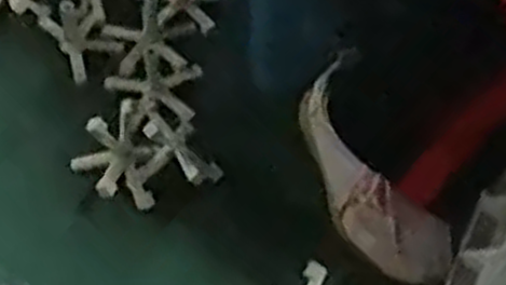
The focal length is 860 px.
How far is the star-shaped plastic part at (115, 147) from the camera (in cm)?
87.1
